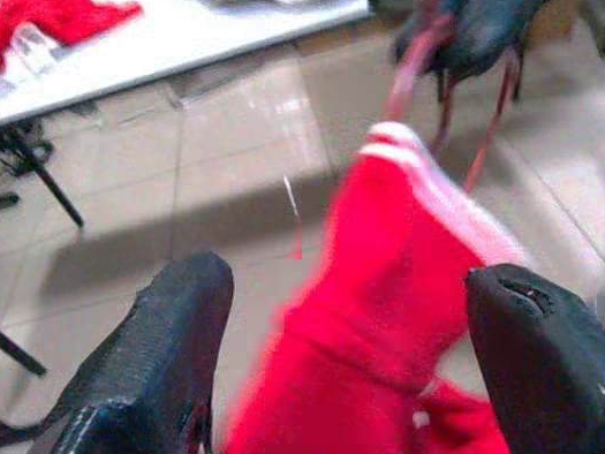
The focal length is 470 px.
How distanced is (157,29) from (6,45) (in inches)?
9.51

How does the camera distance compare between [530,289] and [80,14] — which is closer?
[530,289]

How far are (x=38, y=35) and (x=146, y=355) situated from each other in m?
0.900

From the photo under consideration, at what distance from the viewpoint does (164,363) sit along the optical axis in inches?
2.46

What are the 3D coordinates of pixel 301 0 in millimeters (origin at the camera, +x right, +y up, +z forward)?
(-2, 346, 725)

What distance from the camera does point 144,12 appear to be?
85.3 cm

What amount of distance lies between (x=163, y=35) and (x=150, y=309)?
78.4 centimetres

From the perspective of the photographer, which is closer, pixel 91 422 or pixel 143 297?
pixel 91 422

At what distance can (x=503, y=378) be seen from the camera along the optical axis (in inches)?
3.28

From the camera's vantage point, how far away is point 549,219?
1.202 metres

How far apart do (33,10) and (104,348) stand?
0.908 m

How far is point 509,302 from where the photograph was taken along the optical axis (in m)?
0.079

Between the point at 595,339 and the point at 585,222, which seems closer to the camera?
the point at 595,339

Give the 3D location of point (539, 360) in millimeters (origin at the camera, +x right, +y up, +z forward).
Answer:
(36, -20, 70)

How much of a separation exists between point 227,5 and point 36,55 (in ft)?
1.068

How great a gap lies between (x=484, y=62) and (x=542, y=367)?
0.342 ft

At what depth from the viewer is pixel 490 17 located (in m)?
0.146

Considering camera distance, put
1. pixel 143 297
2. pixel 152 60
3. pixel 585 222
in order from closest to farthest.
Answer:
pixel 143 297 < pixel 152 60 < pixel 585 222

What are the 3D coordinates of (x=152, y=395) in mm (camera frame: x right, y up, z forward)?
(-19, -21, 59)

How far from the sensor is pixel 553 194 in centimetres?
125.0

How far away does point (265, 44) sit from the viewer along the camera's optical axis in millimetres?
691

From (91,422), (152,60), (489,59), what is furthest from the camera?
(152,60)

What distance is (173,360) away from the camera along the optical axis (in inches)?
2.55
